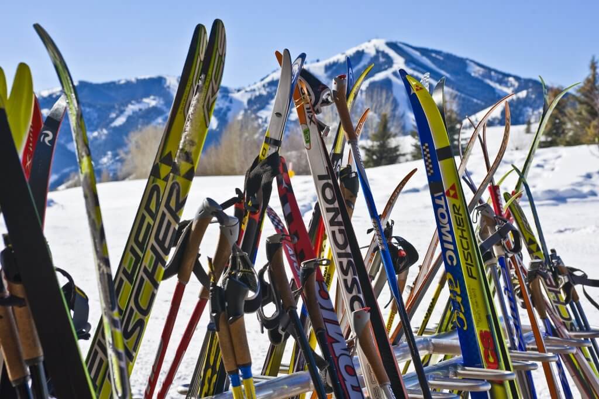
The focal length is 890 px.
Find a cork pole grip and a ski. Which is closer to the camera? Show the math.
Cork pole grip: pixel (26, 327), depth ≈ 145.4 cm
Ski: pixel (150, 198), depth ≈ 186.3 cm
Comparison: 145.4 < 186.3
Answer: cork pole grip
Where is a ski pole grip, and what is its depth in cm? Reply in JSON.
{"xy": [196, 238], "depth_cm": 171.8}
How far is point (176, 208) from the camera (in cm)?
183.7
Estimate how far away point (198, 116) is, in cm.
189.5
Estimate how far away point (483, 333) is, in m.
2.15
